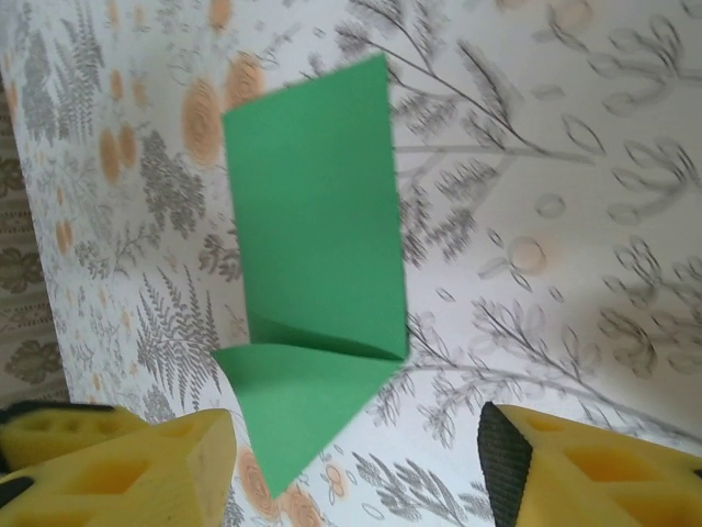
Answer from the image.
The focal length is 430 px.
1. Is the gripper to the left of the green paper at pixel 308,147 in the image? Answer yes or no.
No.
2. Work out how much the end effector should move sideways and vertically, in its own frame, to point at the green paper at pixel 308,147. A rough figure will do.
Left 2 cm / up 4 cm.
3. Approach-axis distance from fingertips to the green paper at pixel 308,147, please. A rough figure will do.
~9 cm.
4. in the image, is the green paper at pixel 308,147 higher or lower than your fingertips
Higher.
